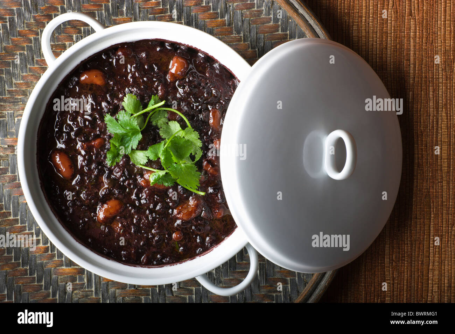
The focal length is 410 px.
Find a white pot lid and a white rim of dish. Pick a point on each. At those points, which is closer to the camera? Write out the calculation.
White pot lid: at (307, 156), depth ≈ 30.1 cm
White rim of dish: at (92, 256), depth ≈ 34.1 cm
Comparison: 30.1 < 34.1
Answer: white pot lid
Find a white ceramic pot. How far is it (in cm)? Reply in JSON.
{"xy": [31, 151], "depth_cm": 33.5}
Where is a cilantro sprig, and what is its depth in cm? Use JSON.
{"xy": [165, 150], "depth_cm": 32.2}
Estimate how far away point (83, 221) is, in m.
0.346
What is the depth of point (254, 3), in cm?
37.2
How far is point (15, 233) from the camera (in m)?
0.365
